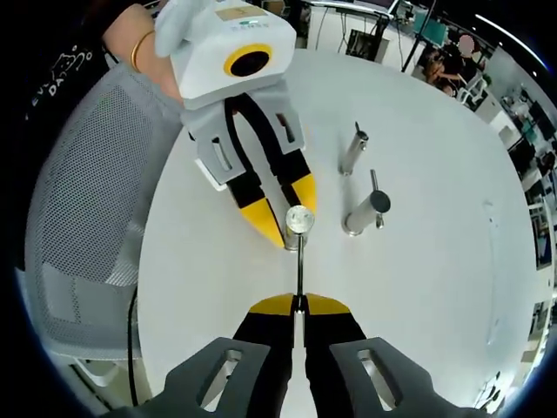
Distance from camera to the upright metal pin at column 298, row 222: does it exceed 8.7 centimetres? Yes
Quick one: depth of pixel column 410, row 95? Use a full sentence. As far as I can tell, pixel column 410, row 95 is 30.8 centimetres from the camera.
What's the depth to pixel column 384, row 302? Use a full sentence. The camera's distance to pixel column 384, row 302 comes out to 15.9 centimetres.
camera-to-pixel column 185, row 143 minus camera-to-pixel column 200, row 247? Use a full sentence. Relative to pixel column 200, row 247, pixel column 185, row 143 is further back by 4.8 centimetres.
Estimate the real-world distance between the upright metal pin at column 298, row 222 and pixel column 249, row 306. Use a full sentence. The upright metal pin at column 298, row 222 and pixel column 249, row 306 sit about 10.0 centimetres from each other.
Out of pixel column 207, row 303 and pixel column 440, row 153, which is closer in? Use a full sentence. Of pixel column 207, row 303 and pixel column 440, row 153, nearest the camera position is pixel column 207, row 303.
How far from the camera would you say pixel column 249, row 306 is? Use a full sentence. Seen from the camera, pixel column 249, row 306 lies at a depth of 15.6 centimetres.
